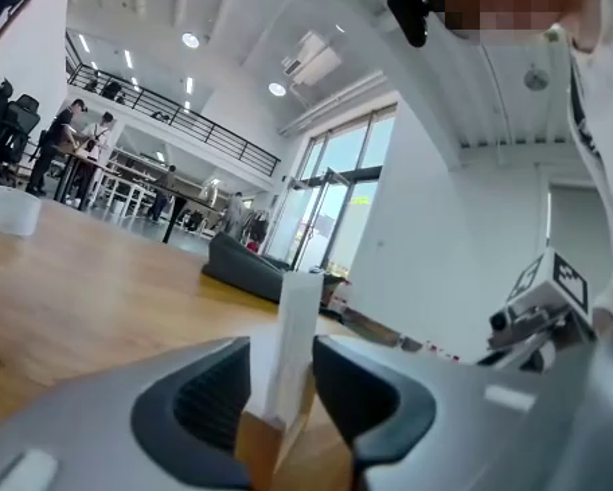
Pixel <451, 257> and pixel <258, 159>: distance? Use m.

Around 5.81 m, point to point.

Are the camera and pixel <258, 159> separated by more than 4 m? (yes/no)

yes

Between pixel <312, 193> and pixel <278, 183>, which is nearer the lens?

The nearer one is pixel <312, 193>.

Let me know whether pixel <300, 203> is farther from the camera than 3 m. (yes/no)

yes

Which of pixel <397, 299> and pixel <451, 257> is at the greater distance from the camera?

Pixel <397, 299> is the farther one.

From pixel <331, 306>, how far is pixel <300, 203>? Use m.

About 3.04 m.

Looking at this photo, what's the depth of pixel <331, 306>? Use m.

2.96 m from the camera.

How far are pixel <397, 299> and pixel <278, 183> from each other? Use m.

That's roughly 4.80 m.

